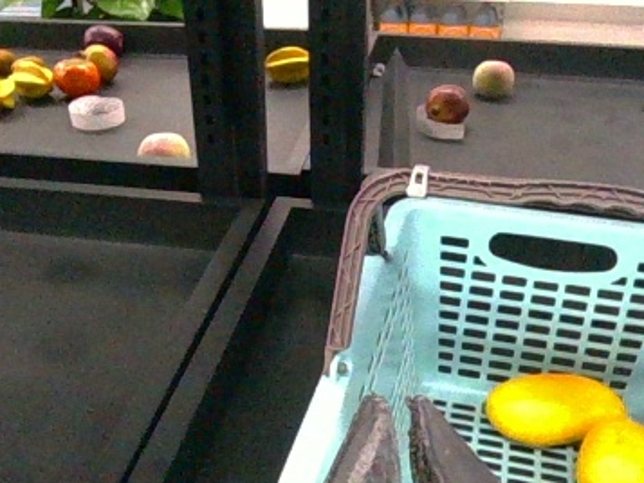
Check which of point [128, 137] and point [379, 363] is farther from the camera. Format: JSON
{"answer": "point [128, 137]"}
Let me know the depth of the mango at [552, 408]. Measure in centimetres. Format: JSON
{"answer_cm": 60.7}
I'd like to know the distance between point [397, 348] and the mango at [552, 408]. Measure in centimetres. Format: JSON
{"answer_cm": 14.2}
What's the distance to point [421, 283] from the camera position in centimetres? Format: JSON
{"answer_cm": 66.1}
Give me the range from the camera to point [22, 464]. Measure in centimetres. Format: JSON
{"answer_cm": 61.9}
What distance is point [428, 298] from the camera at in centimetres? Format: JSON
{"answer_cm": 66.7}
Between point [4, 404] and point [379, 363], how far is it in centimetres? Format: JSON
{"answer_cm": 38.8}
